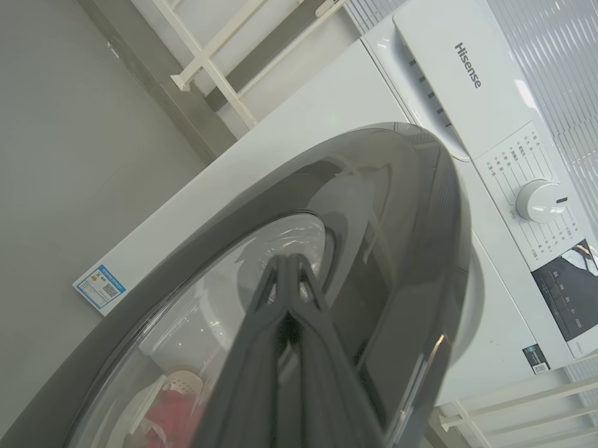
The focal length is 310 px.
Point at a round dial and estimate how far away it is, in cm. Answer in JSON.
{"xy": [541, 196], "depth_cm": 37.6}
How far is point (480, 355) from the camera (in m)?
0.49
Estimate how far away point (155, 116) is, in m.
1.06
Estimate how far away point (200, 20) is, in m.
1.05
